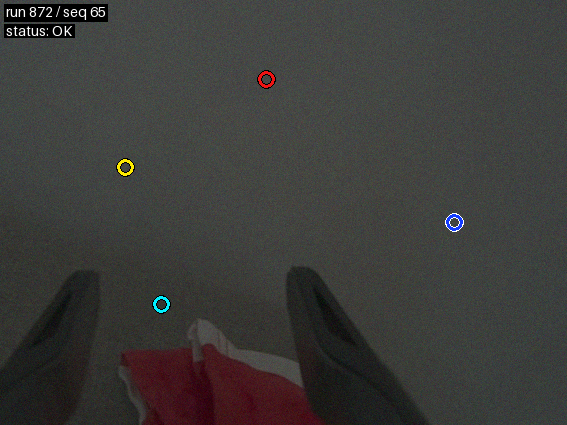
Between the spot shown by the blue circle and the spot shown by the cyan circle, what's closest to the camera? The spot shown by the cyan circle is nearer the lens.
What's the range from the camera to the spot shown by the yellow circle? Roughly 414 millimetres.
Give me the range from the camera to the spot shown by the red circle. Maybe 383 millimetres.
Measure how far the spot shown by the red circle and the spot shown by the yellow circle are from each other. About 148 millimetres apart.
